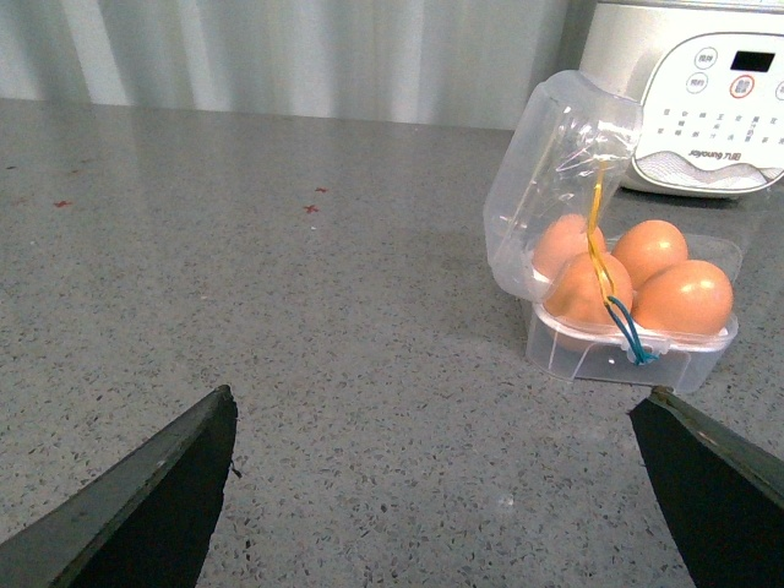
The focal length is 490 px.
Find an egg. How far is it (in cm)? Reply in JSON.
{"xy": [687, 299], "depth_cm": 23.5}
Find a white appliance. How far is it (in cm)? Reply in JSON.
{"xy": [701, 64], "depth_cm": 42.0}
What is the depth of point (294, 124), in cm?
69.3
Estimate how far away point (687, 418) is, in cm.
8.7
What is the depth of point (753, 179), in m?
0.462
